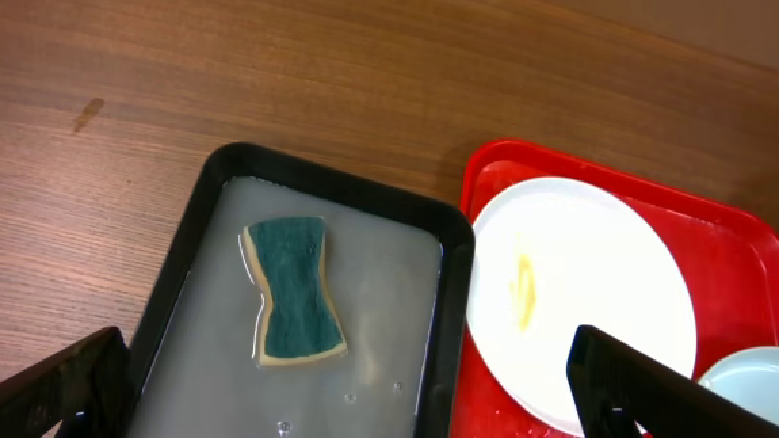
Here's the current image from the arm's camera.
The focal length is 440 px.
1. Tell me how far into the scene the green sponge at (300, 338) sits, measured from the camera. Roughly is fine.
26 cm.
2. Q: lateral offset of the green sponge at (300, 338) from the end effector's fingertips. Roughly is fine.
Left 3 cm.
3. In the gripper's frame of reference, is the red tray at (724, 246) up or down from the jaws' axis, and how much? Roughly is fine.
Down 14 cm.
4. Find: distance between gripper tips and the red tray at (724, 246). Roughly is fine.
44 cm.
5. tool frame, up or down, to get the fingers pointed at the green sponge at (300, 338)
Down.
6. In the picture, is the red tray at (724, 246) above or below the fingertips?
Above.
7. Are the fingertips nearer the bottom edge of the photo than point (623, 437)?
No.
